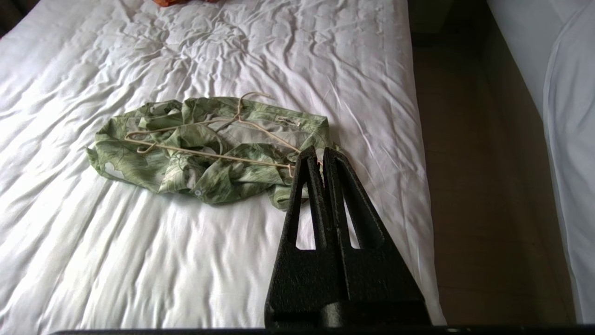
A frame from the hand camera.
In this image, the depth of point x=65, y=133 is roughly 0.651 metres.
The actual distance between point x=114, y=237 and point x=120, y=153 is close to 0.159 metres.
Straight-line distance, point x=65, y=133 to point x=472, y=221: 1.380 metres.
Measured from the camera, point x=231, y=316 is 0.462 metres away.
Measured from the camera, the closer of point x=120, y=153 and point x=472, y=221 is point x=120, y=153.
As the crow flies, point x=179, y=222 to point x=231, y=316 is 0.193 metres.
